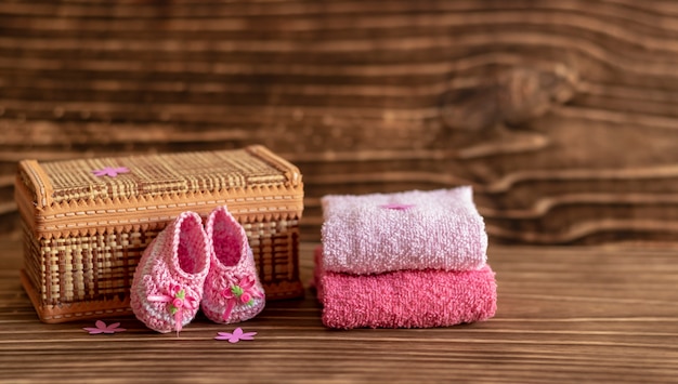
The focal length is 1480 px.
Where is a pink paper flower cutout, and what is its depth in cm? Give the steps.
Pixel: (105, 328)
Opposite edges: (82, 328), (124, 328)
Size in pixels = 124 − 82 = 42 px
Physical size ≈ 3.0 cm
Depth = focal length × physical size ÷ size in pixels = 1480 × 3.0 ÷ 42 = 105.7 cm
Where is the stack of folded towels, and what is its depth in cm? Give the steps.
Pixel: (404, 260)
Opposite edges: (315, 260), (489, 266)
Size in pixels = √((489 − 315)² + (266 − 260)²) = 174 px
Physical size ≈ 12.7 cm
Depth = focal length × physical size ÷ size in pixels = 1480 × 12.7 ÷ 174 = 108.0 cm
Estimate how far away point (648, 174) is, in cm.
132.5
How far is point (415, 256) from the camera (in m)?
1.082
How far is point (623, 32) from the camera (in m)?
1.301
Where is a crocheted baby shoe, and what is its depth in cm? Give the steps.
Pixel: (172, 275)
Opposite edges: (154, 329), (193, 212)
Size in pixels = √((193 − 154)² + (329 − 212)²) = 123 px
Physical size ≈ 8.8 cm
Depth = focal length × physical size ÷ size in pixels = 1480 × 8.8 ÷ 123 = 105.9 cm
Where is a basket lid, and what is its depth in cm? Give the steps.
Pixel: (157, 186)
Opposite edges: (16, 195), (300, 180)
Size in pixels = √((300 − 16)² + (195 − 180)²) = 284 px
Physical size ≈ 21.3 cm
Depth = focal length × physical size ÷ size in pixels = 1480 × 21.3 ÷ 284 = 111.0 cm
